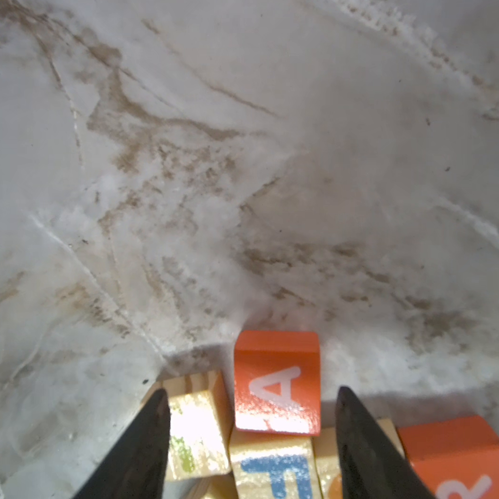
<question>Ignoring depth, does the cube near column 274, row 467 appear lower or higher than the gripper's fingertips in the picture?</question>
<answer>lower</answer>
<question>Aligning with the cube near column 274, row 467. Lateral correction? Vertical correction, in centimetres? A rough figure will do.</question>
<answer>right by 1 cm, down by 3 cm</answer>
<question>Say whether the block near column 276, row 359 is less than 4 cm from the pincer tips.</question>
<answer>yep</answer>
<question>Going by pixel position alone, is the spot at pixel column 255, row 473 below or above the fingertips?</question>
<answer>below</answer>
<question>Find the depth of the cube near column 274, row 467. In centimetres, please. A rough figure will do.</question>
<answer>11 cm</answer>
